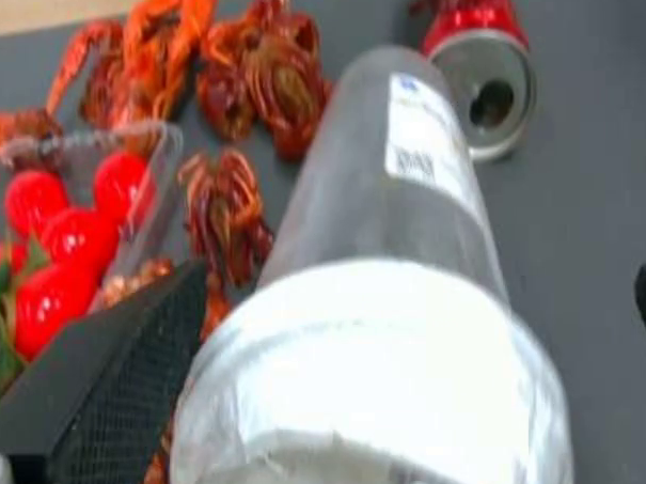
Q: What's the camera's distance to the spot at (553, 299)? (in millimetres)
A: Around 193mm.
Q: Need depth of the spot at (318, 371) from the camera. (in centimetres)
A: It's about 8.9cm away.
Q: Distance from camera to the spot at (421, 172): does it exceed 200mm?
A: No.
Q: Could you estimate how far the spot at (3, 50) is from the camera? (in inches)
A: Somewhere near 17.4in.
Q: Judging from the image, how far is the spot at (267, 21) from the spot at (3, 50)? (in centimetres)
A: Approximately 25.3cm.
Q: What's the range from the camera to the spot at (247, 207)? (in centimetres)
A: I'd estimate 22.5cm.
